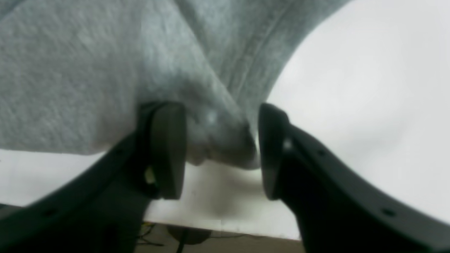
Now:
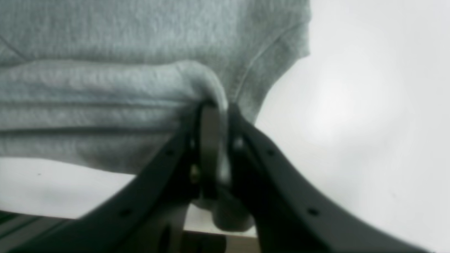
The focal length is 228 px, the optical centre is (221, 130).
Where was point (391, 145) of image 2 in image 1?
[386, 146]
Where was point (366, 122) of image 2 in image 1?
[364, 120]
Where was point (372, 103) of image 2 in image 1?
[372, 100]
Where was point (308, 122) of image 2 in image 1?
[302, 117]
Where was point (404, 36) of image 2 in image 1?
[415, 29]
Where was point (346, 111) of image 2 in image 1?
[344, 107]
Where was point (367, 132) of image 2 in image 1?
[363, 131]
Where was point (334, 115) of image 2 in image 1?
[331, 111]
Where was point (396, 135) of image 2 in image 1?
[393, 136]
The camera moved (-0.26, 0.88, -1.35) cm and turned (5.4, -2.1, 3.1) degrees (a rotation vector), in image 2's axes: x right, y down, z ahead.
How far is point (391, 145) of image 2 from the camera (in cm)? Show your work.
In image 1: (386, 146)
Lens distortion: small
Without the rotation = (386, 146) rotated by (-5.4, 2.1, -3.1) degrees = (402, 159)
Parallax in y = 159 - 145 = 14 px
Pixels from centre = 159 - 130 = 29 px
Depth = (focal length · move down - pixels from centre · move ahead) / parallax = (228 · 0.88 - 29 · (-1.35)) / 14 = (200.64 - (-39.15)) / 14 = 239.79 / 14 = 17.1 cm
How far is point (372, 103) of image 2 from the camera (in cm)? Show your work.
In image 1: (372, 100)
Lens distortion: small
Without the rotation = (372, 100) rotated by (-5.4, 2.1, -3.1) degrees = (381, 113)
Parallax in y = 113 - 103 = 10 px
Pixels from centre = 113 - 130 = -17 px
Depth = (focal length · move down - pixels from centre · move ahead) / parallax = (228 · 0.88 - (-17) · (-1.35)) / 10 = (200.64 - 22.95) / 10 = 177.69 / 10 = 17.8 cm
